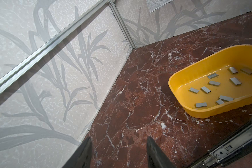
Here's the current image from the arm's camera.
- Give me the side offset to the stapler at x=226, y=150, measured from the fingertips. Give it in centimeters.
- Right 20 cm.
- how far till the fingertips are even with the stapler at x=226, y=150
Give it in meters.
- Around 0.05 m.
